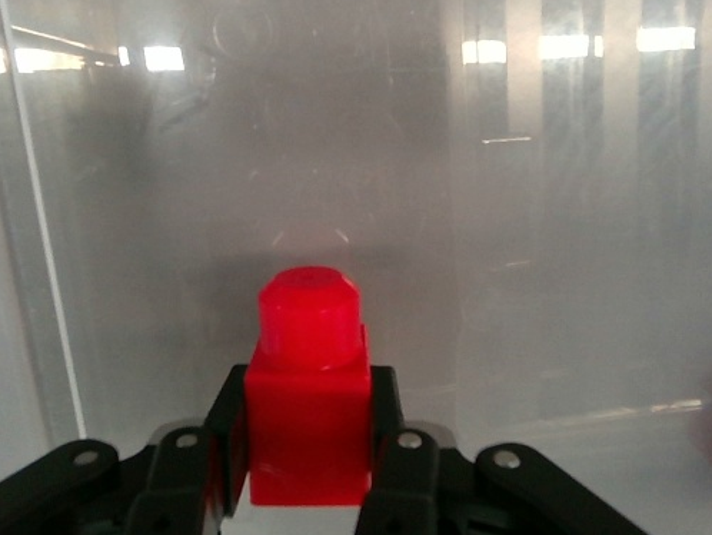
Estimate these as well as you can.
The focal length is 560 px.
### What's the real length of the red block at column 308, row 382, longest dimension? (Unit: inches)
roughly 2.4 inches

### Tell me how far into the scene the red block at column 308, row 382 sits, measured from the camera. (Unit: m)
roughly 0.133 metres

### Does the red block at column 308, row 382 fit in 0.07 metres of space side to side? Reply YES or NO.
YES

